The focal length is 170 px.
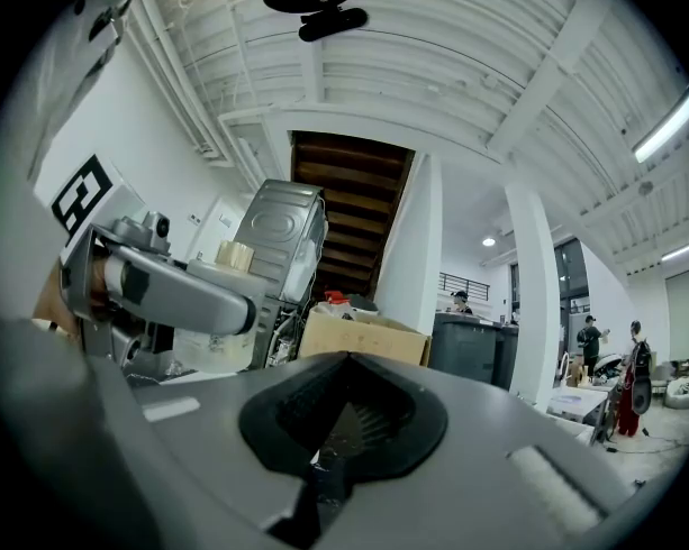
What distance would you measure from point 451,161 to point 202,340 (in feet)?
6.076

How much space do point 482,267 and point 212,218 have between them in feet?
29.955

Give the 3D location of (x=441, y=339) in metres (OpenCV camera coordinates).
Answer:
(0.637, 0.433, 0.998)

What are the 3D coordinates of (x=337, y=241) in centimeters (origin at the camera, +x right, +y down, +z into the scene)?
(-8.9, -43.4, 219.6)

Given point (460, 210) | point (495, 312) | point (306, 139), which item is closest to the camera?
point (306, 139)

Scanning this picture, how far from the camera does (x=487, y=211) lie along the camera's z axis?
13.307ft

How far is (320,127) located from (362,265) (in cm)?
172.6

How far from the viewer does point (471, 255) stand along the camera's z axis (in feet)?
20.900

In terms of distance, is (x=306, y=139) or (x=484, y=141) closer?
(x=484, y=141)

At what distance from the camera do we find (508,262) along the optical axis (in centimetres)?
524.9

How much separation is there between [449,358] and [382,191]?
65.72 inches

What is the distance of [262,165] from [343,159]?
112.9cm

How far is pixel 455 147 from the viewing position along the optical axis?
105.0cm

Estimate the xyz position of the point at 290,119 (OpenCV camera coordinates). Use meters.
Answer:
(-0.503, -1.409, 1.180)

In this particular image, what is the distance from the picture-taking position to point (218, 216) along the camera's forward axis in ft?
7.490

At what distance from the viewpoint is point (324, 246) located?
7.895 ft

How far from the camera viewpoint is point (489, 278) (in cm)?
616.7

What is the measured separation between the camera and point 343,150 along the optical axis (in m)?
1.464

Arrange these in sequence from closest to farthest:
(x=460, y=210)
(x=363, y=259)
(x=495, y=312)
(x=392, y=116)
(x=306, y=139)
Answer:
(x=392, y=116), (x=306, y=139), (x=363, y=259), (x=460, y=210), (x=495, y=312)

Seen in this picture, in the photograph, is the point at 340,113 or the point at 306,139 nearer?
the point at 340,113

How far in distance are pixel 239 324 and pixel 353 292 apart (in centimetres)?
267.4

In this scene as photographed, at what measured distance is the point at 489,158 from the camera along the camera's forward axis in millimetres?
999
